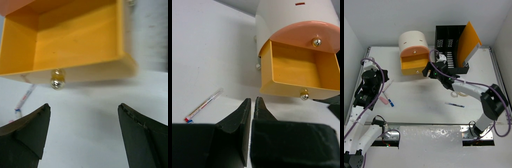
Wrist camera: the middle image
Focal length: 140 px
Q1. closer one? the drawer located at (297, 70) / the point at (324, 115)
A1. the drawer located at (297, 70)

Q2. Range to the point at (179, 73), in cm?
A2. 40 centimeters

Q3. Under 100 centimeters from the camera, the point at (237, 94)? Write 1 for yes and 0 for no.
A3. 1

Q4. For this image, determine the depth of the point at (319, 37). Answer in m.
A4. 0.33 meters

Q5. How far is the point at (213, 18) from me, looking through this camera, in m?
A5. 0.52 meters

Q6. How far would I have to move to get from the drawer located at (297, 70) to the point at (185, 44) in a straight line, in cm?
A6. 37 centimeters

